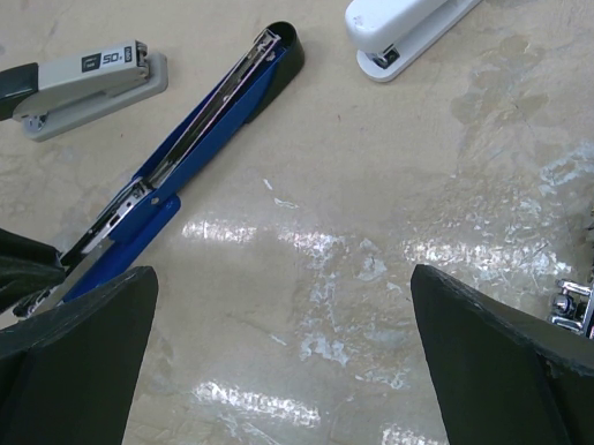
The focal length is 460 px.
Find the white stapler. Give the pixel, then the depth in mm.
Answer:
(431,1), 240 mm

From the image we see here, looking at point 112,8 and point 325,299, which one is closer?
point 325,299

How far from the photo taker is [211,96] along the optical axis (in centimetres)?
29.3

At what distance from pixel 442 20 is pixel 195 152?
0.561ft

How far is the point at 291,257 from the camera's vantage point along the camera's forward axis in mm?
284

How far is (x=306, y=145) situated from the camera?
0.294 meters

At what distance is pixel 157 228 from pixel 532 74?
0.254 metres

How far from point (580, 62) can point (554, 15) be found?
1.28 inches

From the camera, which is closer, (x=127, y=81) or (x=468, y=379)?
(x=468, y=379)

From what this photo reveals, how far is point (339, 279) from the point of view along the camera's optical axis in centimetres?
26.9

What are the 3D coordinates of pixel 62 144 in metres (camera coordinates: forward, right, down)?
(0.381, -0.200, -0.067)

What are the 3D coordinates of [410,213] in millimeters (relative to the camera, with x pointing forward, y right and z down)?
(261, 65, -5)

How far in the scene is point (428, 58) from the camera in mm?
275

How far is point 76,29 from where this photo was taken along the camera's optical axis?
1.320 ft

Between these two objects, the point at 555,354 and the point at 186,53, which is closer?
the point at 555,354

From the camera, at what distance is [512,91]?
253 millimetres

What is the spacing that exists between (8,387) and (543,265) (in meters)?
0.235

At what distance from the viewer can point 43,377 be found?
0.081m
